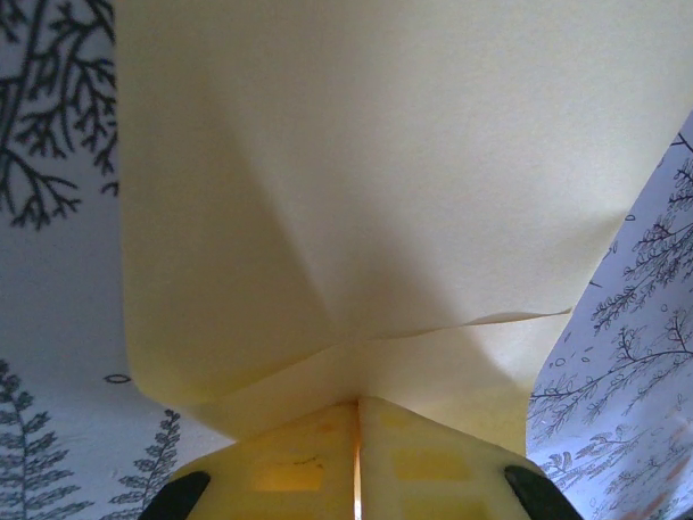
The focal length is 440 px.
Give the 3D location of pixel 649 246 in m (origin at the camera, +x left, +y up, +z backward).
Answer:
(-0.084, 0.004, -0.122)

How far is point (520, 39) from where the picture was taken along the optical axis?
0.069 m

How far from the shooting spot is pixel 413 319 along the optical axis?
0.289 ft

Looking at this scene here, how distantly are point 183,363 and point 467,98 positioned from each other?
0.061 meters

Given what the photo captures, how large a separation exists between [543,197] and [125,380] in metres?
0.082

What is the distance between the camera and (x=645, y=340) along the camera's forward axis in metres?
0.153

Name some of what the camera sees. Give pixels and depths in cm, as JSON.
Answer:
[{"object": "leaf-printed tablecloth", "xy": [48, 327], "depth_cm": 5.5}]

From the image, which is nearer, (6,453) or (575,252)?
(6,453)

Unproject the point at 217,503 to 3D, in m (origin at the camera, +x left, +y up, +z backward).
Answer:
(0.017, -0.031, -0.057)

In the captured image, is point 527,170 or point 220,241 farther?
point 527,170

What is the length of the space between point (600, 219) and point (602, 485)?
0.573 feet

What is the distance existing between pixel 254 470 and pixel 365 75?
59 millimetres

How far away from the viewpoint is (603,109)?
0.087 meters

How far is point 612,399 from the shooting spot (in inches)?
6.47

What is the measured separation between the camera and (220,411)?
7.5cm

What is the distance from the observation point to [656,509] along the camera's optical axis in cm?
30.8

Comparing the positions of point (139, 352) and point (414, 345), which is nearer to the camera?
point (139, 352)

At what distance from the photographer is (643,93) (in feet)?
0.297
